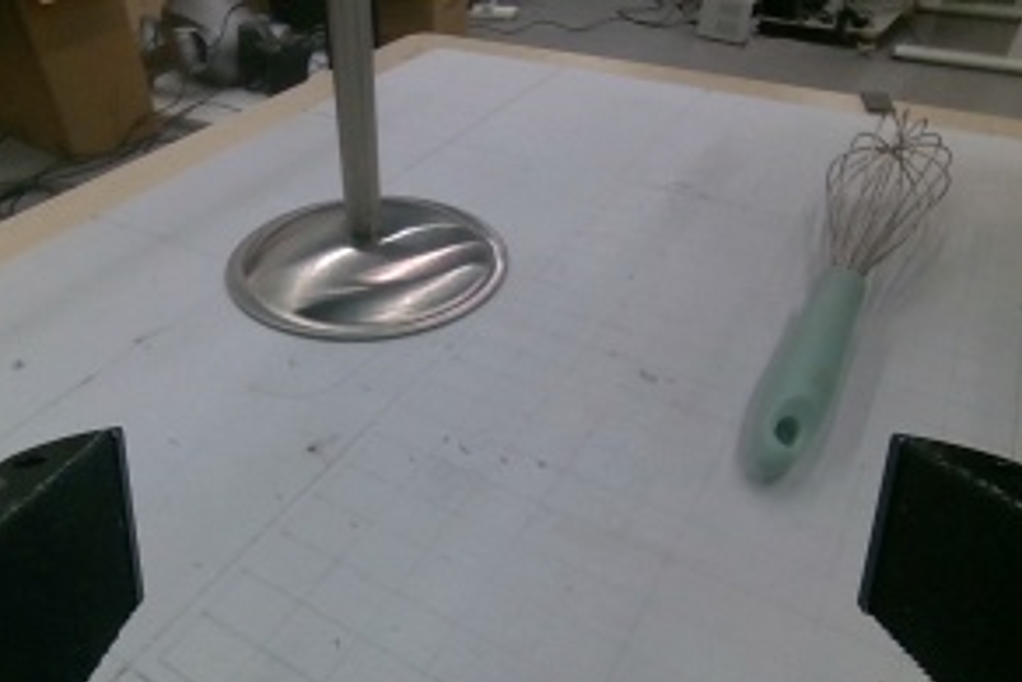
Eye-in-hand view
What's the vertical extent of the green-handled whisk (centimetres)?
Approximately 2.6 cm
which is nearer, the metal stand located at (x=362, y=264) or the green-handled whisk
The metal stand
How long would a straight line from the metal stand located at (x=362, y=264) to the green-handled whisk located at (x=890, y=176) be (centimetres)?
Approximately 34.5 cm
